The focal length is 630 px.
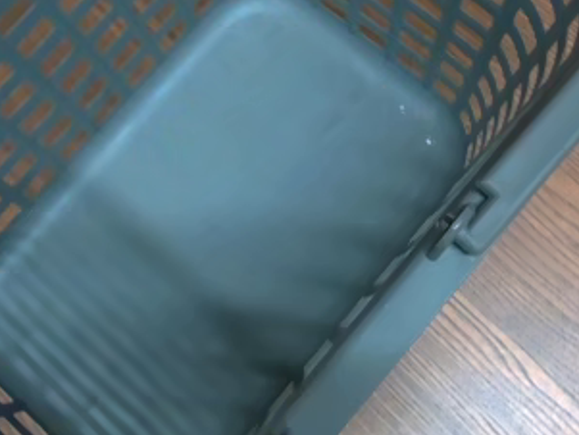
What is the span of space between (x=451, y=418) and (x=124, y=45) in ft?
1.149

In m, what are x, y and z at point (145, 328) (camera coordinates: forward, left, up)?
(0.461, 0.106, -0.082)

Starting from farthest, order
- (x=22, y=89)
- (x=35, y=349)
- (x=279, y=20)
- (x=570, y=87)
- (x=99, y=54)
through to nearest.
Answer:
(x=279, y=20), (x=35, y=349), (x=99, y=54), (x=22, y=89), (x=570, y=87)

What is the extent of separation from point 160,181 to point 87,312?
0.112 meters

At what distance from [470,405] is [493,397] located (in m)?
0.018

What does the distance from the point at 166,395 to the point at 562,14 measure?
1.144ft

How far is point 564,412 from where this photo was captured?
16.92 inches

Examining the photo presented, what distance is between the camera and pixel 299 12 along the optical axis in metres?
0.497

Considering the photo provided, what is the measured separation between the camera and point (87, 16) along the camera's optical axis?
401 millimetres

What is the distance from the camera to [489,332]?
1.475 ft

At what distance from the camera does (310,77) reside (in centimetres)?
48.8

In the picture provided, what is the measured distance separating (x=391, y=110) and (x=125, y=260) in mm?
230

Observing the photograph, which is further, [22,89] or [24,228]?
[24,228]

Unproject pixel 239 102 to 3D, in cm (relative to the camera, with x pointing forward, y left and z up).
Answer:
(49.0, 3.8, 8.8)

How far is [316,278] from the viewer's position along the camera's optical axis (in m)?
0.457

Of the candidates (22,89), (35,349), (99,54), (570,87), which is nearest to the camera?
(570,87)

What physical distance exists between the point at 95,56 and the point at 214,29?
0.108 metres

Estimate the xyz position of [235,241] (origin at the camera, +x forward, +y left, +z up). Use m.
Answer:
(0.469, 0.040, -0.018)

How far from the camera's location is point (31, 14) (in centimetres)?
36.9

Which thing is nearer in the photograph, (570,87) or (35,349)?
(570,87)

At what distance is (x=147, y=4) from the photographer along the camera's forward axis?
17.16 inches

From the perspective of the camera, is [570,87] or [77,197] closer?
[570,87]

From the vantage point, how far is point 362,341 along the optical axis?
190 mm
